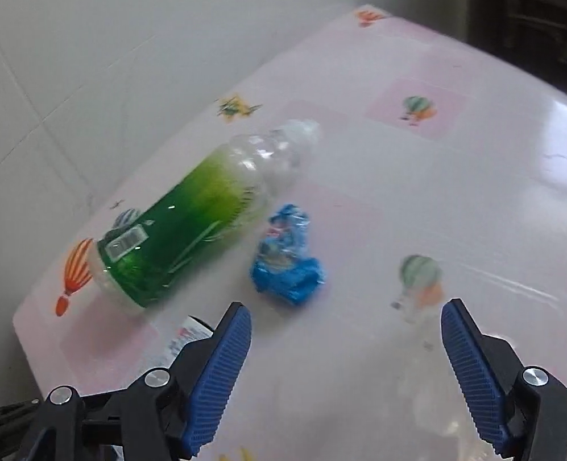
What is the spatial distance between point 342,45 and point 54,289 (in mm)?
501

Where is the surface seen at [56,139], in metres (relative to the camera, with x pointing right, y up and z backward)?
(-0.293, 0.109, -0.364)

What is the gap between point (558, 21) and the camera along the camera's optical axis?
2.742 ft

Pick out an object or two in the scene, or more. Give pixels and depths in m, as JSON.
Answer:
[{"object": "green bottle", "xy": [179, 235], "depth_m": 0.262}]

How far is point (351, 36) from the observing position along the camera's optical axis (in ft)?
1.58

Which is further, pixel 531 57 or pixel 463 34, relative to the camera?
pixel 531 57

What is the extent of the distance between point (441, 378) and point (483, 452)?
0.192ft

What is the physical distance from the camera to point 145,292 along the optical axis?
0.26 metres

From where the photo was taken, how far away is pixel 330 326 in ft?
0.77

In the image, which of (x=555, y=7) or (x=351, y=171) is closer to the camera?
(x=351, y=171)

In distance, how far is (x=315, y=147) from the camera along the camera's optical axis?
34.4 cm

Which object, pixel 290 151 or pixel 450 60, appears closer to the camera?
pixel 290 151

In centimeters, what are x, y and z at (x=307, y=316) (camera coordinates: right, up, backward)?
(1.6, -6.1, -24.4)

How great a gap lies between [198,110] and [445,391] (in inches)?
16.88

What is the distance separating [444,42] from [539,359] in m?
0.45

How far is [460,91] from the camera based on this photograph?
34.6 cm

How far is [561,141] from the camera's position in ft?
0.88

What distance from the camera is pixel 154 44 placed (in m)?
0.40
